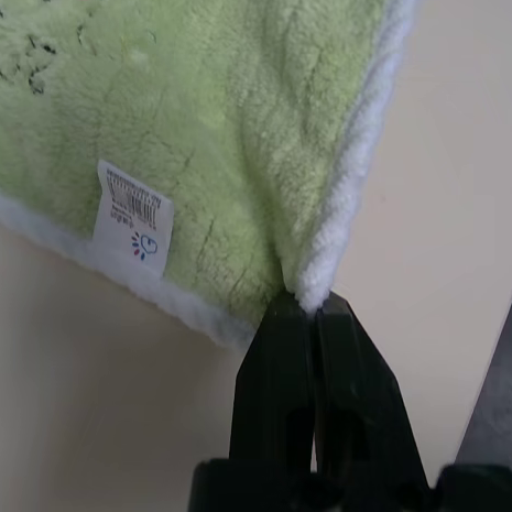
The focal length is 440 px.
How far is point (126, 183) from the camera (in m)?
0.129
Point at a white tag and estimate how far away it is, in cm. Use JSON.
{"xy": [133, 218], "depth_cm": 13.3}
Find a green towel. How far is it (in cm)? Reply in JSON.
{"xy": [206, 115], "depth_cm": 13.9}
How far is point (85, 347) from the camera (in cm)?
16.1
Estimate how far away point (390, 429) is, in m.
0.072
